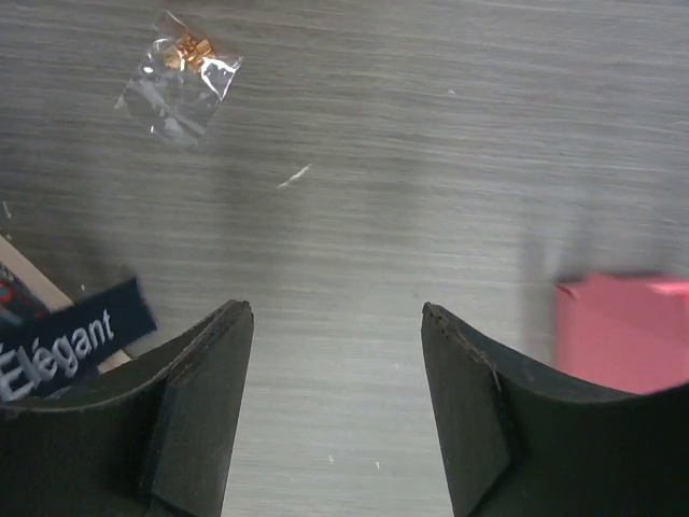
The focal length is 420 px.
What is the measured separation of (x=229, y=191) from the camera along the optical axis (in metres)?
0.27

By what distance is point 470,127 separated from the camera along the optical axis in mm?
268

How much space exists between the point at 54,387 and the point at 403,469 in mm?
232

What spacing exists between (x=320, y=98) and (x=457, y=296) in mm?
157

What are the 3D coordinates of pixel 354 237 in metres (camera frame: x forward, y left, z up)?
(0.278, -0.006, 0.015)

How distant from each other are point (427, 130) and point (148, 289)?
8.28 inches

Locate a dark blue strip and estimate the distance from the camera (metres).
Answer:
[68,343], 0.212 metres

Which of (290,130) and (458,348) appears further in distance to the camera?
(290,130)

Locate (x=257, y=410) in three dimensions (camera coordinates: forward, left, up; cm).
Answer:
(29.8, 6.2, -10.6)

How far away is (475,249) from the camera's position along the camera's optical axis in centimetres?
28.2

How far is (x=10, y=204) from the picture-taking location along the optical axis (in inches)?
10.56

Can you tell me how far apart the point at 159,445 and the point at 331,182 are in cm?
21.5

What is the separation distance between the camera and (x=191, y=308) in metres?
0.28

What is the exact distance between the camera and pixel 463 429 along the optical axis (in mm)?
100

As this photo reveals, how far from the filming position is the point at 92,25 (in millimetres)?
251

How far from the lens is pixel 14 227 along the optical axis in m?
0.27

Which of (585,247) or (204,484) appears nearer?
(204,484)
